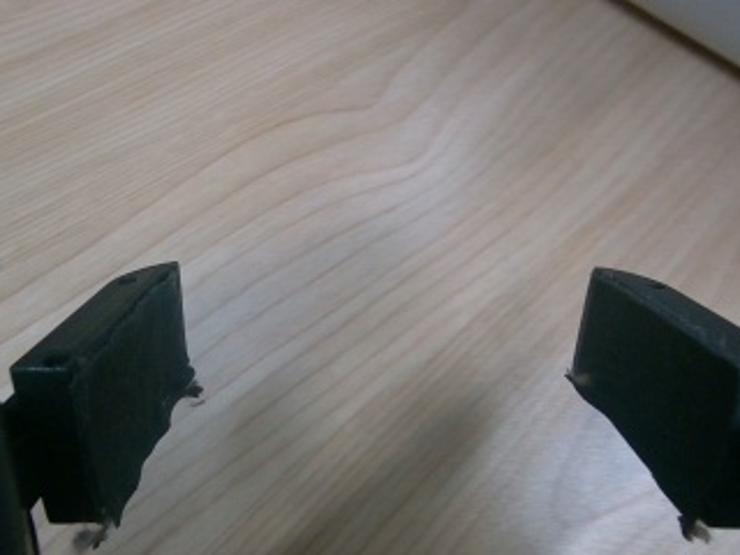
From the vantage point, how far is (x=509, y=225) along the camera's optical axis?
0.147 metres

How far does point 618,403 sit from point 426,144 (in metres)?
0.096

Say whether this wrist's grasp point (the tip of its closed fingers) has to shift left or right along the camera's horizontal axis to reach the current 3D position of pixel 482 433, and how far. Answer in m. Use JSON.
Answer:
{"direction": "right", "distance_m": 0.025}

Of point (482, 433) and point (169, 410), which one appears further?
point (482, 433)

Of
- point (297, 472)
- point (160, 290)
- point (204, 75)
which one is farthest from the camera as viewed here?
point (204, 75)

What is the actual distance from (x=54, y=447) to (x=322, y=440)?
6.5 centimetres

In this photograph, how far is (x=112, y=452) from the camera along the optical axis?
69 mm

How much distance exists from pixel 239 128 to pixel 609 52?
0.131 metres

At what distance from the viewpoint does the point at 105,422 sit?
0.219 feet

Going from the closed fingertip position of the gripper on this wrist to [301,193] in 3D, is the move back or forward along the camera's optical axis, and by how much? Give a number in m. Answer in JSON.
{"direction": "forward", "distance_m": 0.033}

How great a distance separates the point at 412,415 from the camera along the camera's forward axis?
0.402 ft

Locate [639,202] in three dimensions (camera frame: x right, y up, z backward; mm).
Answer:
(80, 22, -154)

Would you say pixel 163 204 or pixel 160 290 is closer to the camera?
pixel 160 290

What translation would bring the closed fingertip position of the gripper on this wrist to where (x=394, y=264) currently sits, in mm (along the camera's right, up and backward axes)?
(5, 11, -25)

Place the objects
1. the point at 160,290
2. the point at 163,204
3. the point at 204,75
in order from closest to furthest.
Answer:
1. the point at 160,290
2. the point at 163,204
3. the point at 204,75

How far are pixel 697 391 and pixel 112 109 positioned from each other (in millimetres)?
169

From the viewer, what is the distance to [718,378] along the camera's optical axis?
0.231 ft

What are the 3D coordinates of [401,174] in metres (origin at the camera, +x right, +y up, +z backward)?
(0.009, 0.031, -0.152)

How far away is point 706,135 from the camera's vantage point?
0.167 metres

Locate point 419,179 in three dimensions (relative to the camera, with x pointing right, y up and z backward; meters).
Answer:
(0.015, 0.030, -0.152)

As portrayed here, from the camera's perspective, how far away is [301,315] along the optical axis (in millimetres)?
131

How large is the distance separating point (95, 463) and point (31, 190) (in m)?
0.112

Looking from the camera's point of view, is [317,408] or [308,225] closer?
[317,408]

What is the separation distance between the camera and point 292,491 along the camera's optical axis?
0.113m

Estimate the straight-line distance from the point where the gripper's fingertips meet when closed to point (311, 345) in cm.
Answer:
2.4

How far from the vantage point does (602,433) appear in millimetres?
124

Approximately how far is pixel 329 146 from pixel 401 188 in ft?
0.086
